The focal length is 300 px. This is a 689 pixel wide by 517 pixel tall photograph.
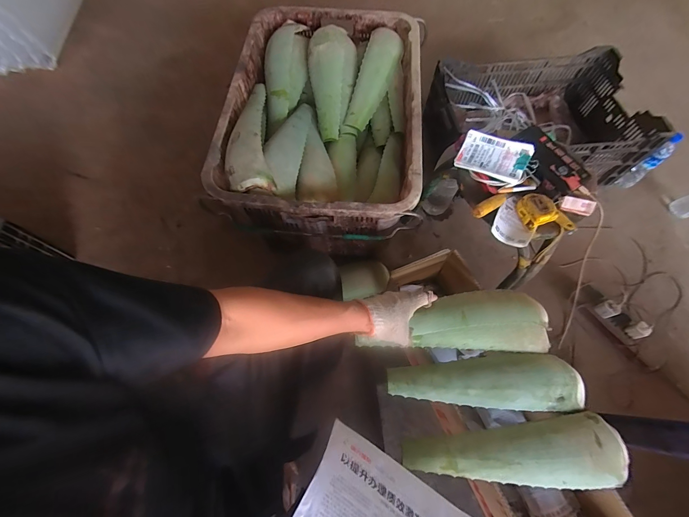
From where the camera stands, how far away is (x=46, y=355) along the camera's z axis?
177 millimetres

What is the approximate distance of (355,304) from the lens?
18.26 inches

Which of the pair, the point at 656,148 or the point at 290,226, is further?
the point at 656,148

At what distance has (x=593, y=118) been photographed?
3.643 ft

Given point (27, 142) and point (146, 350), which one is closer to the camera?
point (146, 350)

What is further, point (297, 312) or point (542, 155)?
point (542, 155)

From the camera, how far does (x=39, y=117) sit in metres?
1.221

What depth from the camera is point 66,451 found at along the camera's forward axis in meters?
0.182

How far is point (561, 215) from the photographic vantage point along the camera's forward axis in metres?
0.617

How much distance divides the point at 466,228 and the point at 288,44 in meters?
0.768

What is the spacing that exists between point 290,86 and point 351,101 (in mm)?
170

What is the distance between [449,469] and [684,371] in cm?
82.1

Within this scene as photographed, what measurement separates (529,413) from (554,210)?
38.3 centimetres

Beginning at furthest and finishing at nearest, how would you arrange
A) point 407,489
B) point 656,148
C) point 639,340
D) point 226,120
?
point 656,148 > point 639,340 > point 226,120 > point 407,489

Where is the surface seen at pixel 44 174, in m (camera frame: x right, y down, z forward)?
(-1.109, -0.310, 1.113)

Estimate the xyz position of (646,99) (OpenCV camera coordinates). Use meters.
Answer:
(1.253, -0.660, 1.258)

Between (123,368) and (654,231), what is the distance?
1.439 metres

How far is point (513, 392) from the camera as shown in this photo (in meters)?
0.496

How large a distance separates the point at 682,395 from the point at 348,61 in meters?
1.251

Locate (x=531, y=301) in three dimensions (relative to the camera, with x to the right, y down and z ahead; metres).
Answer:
(0.329, 0.076, 0.533)

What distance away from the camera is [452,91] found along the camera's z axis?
1.105 meters

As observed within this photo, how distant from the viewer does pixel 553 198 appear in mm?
623

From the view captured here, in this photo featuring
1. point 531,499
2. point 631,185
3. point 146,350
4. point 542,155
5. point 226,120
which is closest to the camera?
point 146,350
